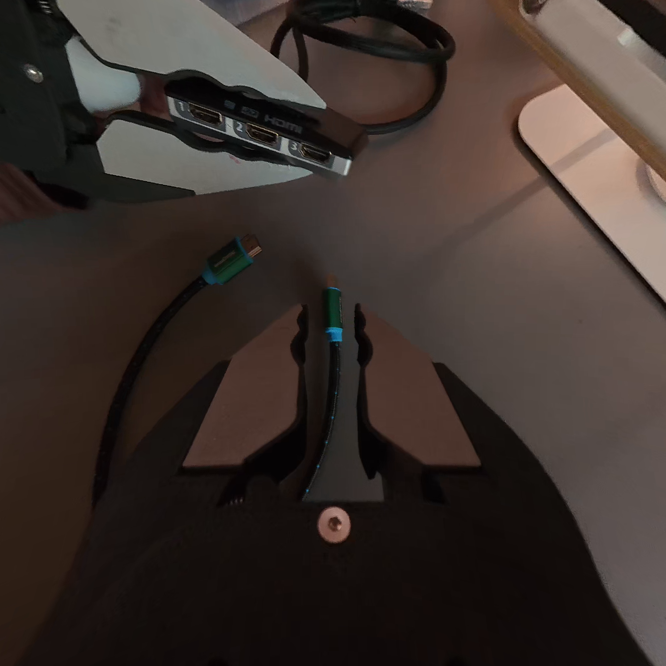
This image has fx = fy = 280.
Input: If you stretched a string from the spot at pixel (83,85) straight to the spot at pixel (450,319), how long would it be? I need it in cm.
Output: 22.1 cm.
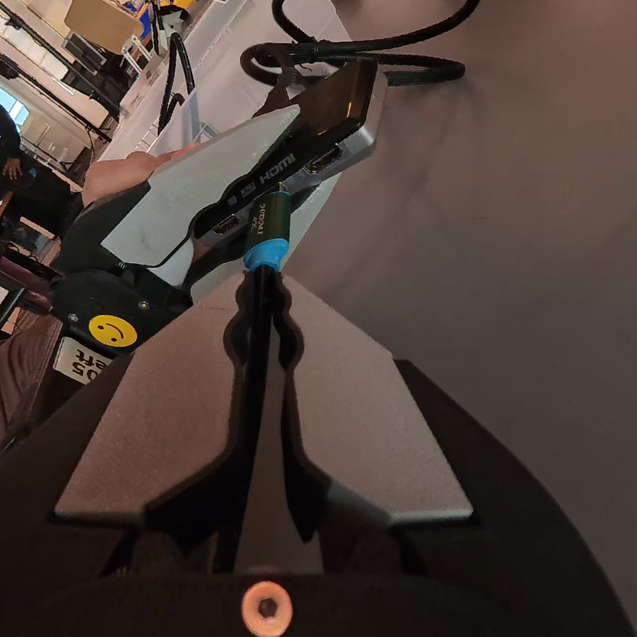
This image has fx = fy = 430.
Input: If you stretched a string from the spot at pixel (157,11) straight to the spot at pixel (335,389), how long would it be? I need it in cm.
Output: 160.3 cm.
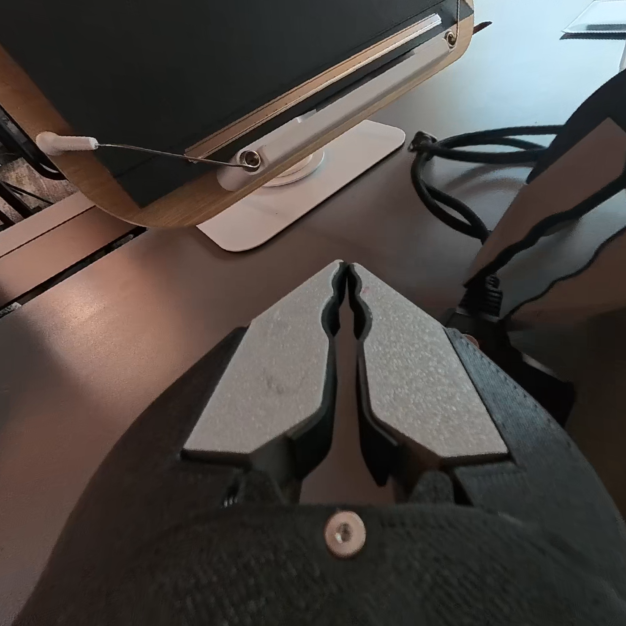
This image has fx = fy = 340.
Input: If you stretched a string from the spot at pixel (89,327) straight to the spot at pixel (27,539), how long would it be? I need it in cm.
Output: 14.1 cm.
